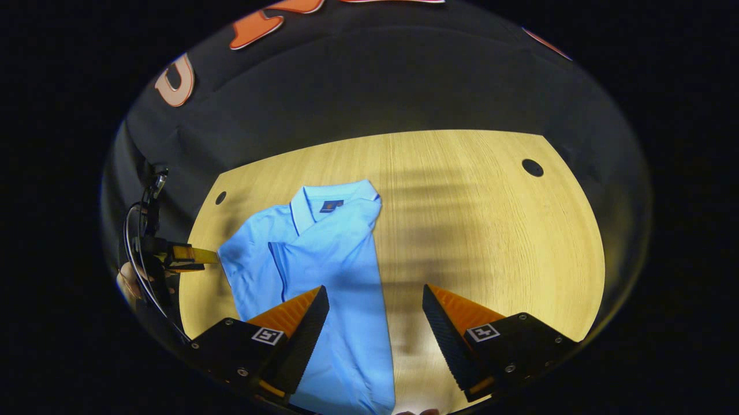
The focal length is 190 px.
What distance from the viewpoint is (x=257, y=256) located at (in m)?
0.304

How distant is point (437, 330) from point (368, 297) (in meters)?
0.149

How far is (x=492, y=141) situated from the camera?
1.119ft

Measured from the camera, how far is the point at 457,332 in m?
0.069

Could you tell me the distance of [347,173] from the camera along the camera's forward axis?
14.85 inches

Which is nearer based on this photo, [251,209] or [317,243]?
[317,243]

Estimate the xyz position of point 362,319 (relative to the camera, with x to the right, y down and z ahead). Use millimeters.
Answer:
(-11, 165, 211)

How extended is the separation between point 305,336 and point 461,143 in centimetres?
45.1

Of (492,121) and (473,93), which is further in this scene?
(492,121)

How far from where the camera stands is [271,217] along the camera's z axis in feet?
1.136

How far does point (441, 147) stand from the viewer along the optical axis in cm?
36.0

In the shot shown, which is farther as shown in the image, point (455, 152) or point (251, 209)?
point (251, 209)

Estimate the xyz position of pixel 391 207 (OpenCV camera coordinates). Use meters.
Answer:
(0.035, -0.009, 0.306)

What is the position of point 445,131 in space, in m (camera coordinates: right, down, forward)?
(0.186, -0.227, 0.389)

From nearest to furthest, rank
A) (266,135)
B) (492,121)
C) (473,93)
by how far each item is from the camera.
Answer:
(473,93) → (492,121) → (266,135)

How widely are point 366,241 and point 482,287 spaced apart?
18.7 centimetres

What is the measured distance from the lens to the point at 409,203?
302mm

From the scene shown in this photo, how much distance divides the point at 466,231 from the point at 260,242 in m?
0.375

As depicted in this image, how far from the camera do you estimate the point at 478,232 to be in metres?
0.244

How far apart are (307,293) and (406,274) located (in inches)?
5.93

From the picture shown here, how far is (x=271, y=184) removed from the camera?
42.3 cm

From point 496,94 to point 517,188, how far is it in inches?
9.42

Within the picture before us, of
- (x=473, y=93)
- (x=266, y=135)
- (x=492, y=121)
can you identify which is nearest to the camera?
(x=473, y=93)
